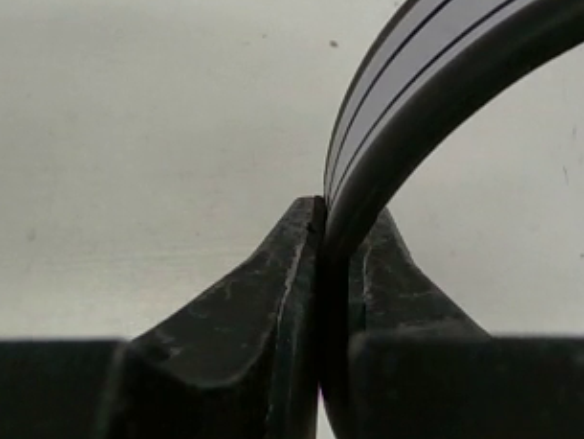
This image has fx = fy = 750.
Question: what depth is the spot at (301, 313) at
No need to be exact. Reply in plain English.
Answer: Maybe 4 in.

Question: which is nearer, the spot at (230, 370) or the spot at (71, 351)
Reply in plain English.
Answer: The closer one is the spot at (71, 351).

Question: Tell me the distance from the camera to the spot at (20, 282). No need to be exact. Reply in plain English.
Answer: Looks like 18 in.

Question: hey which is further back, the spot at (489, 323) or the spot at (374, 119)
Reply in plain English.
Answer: The spot at (489, 323), I'd say.

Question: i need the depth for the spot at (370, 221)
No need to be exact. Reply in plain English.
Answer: Its depth is about 4 in.

